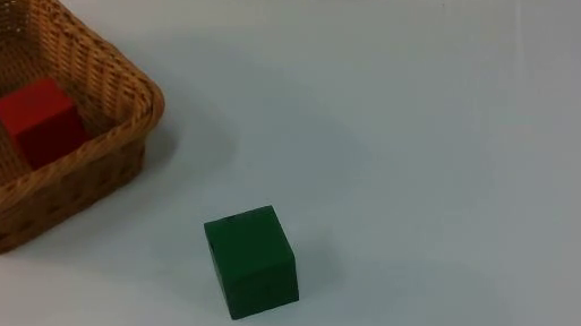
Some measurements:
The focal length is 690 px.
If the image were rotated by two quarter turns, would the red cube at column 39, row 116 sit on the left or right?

right

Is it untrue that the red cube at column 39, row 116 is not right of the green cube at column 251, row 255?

no

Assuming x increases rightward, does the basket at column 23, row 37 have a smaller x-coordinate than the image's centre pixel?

yes

